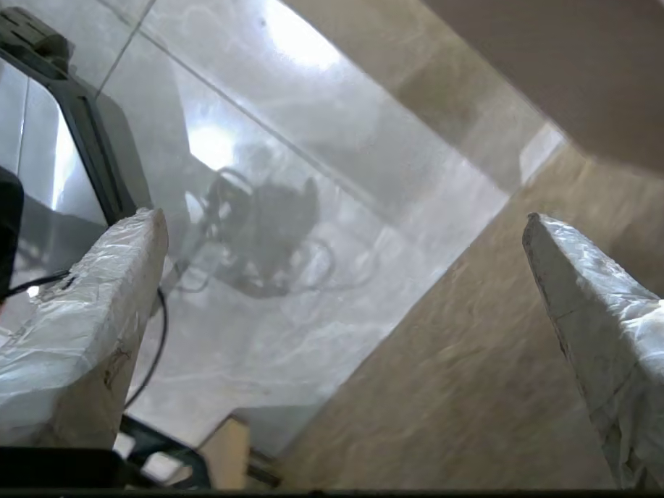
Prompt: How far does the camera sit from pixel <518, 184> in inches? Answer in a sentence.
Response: It's about 27.7 inches away.

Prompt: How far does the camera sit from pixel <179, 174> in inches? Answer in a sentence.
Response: It's about 25.7 inches away.

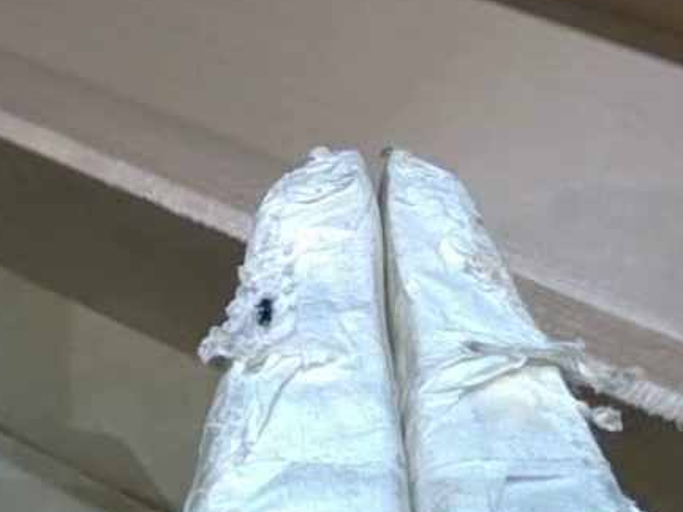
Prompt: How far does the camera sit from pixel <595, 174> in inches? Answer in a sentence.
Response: It's about 16.2 inches away.

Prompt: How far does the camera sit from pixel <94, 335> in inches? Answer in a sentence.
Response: It's about 26.5 inches away.

